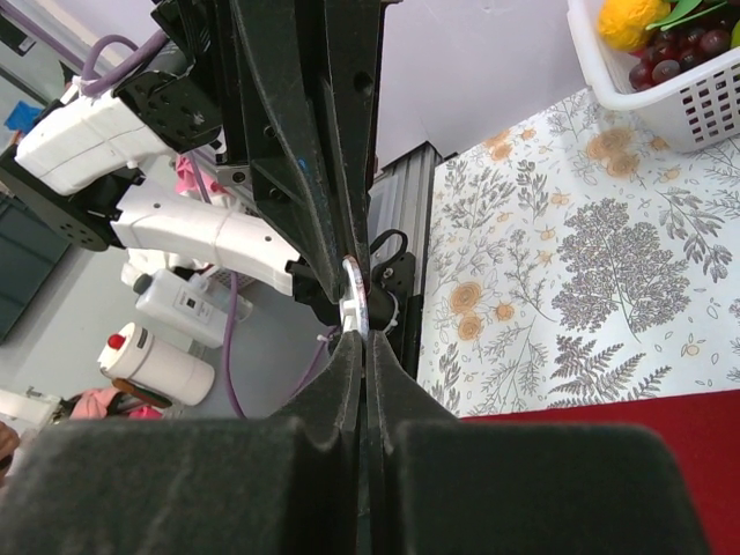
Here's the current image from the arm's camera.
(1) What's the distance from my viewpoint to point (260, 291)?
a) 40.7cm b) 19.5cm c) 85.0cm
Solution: c
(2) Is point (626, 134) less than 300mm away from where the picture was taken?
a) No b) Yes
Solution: a
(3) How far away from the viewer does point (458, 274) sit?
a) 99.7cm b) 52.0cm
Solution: b
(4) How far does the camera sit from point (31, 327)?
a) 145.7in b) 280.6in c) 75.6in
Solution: c
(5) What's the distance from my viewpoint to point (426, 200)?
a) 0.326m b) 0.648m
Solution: b
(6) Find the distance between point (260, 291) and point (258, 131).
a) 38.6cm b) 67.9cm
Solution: b
